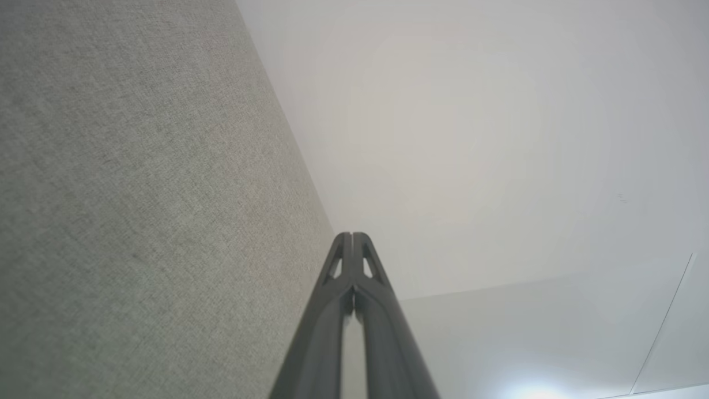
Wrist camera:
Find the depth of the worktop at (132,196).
It's about 15.2 centimeters away.
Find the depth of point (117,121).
It's about 15.2 centimeters away.
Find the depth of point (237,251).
It's about 22.1 centimeters away.
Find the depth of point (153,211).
It's about 16.2 centimeters away.
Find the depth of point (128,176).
It's about 15.2 centimeters away.
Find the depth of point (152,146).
It's about 17.0 centimeters away.
